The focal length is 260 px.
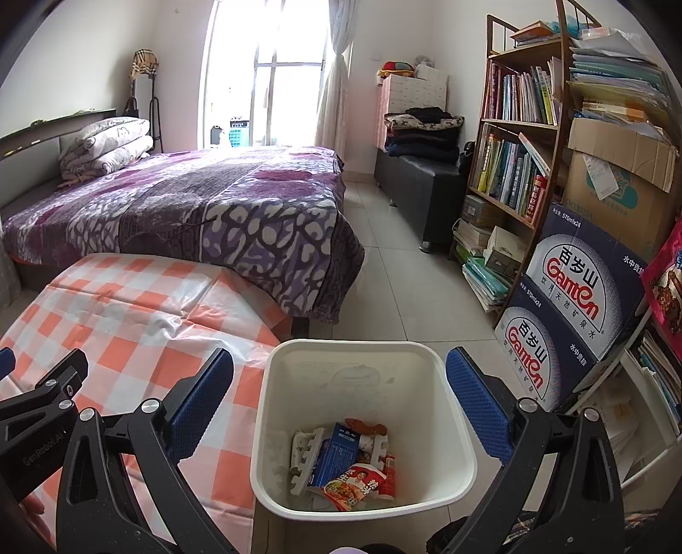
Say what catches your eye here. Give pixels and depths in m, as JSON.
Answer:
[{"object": "bookshelf", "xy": [524, 141], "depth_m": 0.618}, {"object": "white trash bin", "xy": [426, 362], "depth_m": 0.340}, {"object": "dark bench", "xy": [422, 188], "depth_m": 1.148}]

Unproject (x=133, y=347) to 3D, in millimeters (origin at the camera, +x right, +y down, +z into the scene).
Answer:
(-292, 97, 274)

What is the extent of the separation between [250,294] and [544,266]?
2.457 feet

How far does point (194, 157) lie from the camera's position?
1270 mm

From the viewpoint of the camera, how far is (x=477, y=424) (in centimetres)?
7.4

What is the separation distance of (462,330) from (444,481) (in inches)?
24.42

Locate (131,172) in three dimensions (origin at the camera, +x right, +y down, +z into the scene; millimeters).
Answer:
(-1156, -583, 1018)

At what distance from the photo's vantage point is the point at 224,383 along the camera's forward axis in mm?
96

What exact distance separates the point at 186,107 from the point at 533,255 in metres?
2.994

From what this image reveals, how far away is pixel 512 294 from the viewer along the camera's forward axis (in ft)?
2.232

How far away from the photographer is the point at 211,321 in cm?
35.8

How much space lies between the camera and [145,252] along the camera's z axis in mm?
494

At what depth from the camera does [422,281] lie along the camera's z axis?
1.005m

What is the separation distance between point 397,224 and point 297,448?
1.359 metres

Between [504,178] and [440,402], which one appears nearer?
[440,402]

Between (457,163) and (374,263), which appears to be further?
(457,163)

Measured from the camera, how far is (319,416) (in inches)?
16.60
